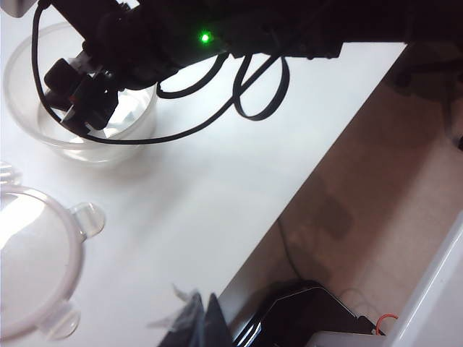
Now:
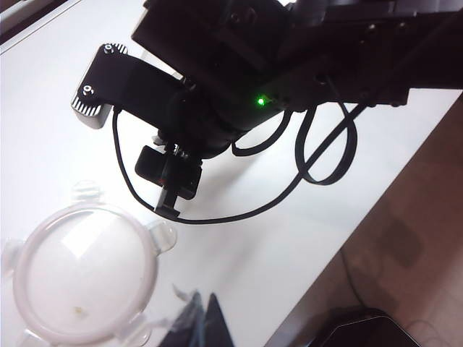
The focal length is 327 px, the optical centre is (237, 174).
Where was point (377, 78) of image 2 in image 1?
moved
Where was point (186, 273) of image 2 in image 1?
[116, 257]
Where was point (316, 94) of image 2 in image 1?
moved
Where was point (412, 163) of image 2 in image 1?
[344, 144]
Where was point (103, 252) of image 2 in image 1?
[21, 240]
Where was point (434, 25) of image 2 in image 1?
moved
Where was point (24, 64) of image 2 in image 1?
out of view
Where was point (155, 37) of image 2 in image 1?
moved
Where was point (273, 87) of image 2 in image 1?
moved
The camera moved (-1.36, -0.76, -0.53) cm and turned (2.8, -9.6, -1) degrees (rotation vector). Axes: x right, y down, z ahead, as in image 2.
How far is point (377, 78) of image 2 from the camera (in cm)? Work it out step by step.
In image 1: it moved, so can't triangulate
Depth by eye: about 15.8 cm
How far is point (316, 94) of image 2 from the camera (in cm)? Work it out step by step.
In image 1: it moved, so can't triangulate
Depth by eye: about 18.2 cm
